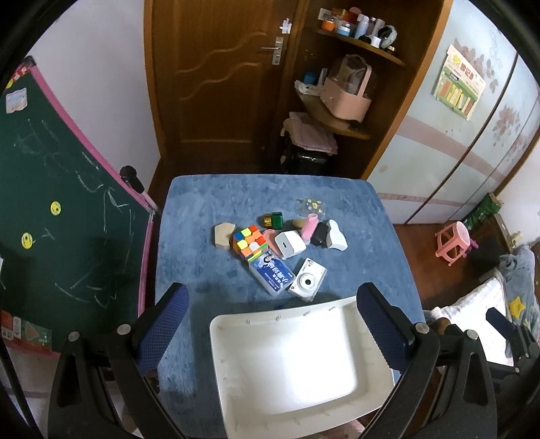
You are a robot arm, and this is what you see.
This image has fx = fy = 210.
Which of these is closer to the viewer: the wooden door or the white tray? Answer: The white tray.
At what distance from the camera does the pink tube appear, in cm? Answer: 43.6 centimetres.
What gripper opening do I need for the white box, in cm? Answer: 6.1 centimetres.
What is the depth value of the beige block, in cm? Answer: 45.4 centimetres.
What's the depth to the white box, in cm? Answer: 43.8 centimetres.
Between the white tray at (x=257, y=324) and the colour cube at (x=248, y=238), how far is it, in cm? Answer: 17.6 centimetres.
